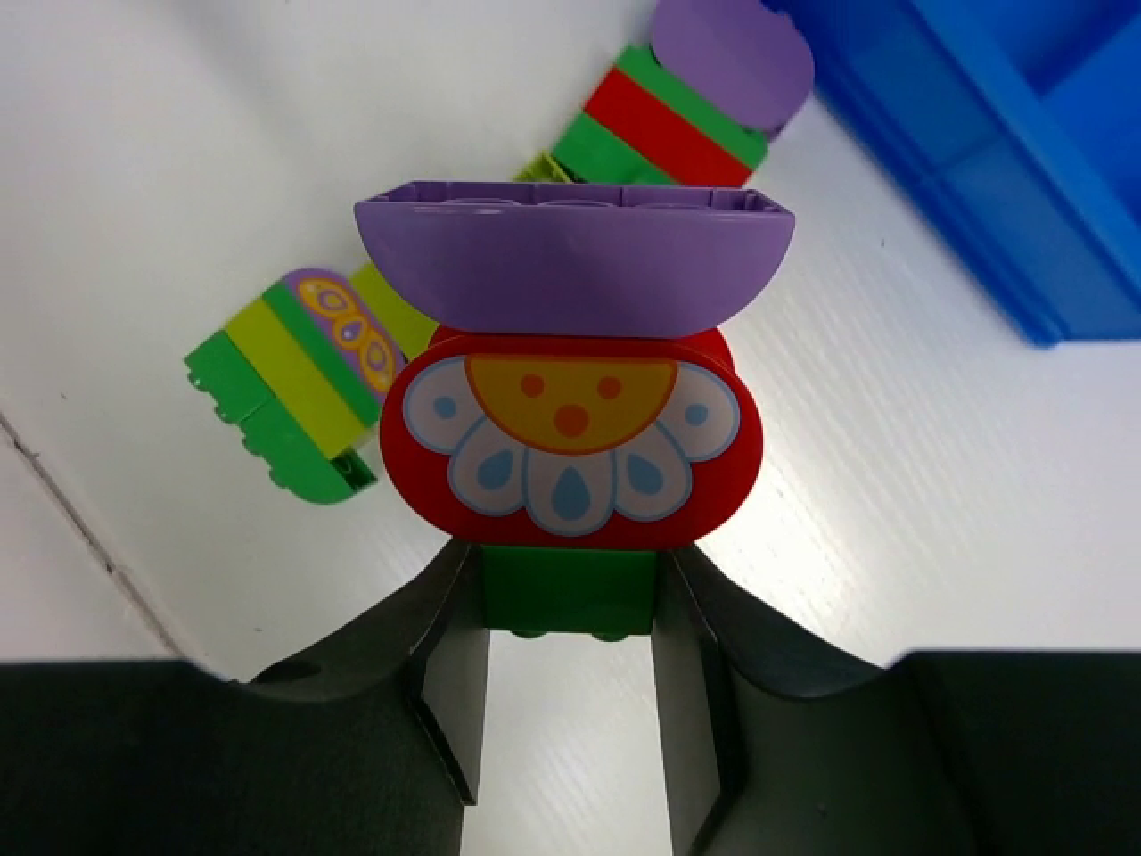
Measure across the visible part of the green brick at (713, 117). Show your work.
Real span: about 6.2 cm
Opposite edges: (624, 51), (764, 156)
Span in the image = sqrt((764 - 624)^2 + (156 - 51)^2) = 175 px
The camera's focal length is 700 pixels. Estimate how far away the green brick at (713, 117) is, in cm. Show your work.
Distance from the camera = focal length * real span / span in the image = 700 * 6.2 / 175 = 24.8 cm
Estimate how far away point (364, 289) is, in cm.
25.5
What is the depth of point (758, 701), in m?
0.062
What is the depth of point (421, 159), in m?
0.280
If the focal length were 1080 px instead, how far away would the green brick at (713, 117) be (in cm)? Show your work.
Distance from the camera = focal length * real span / span in the image = 1080 * 6.2 / 175 = 38.3 cm
